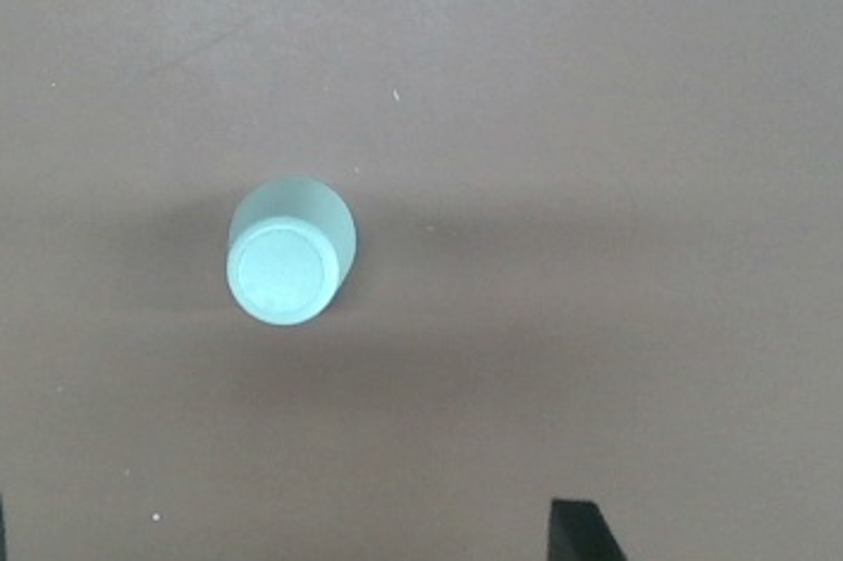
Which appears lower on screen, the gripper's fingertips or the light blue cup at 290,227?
the gripper's fingertips
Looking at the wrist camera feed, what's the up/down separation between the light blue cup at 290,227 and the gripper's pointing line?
0.4 centimeters up
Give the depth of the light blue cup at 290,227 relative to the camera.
45.9 centimeters
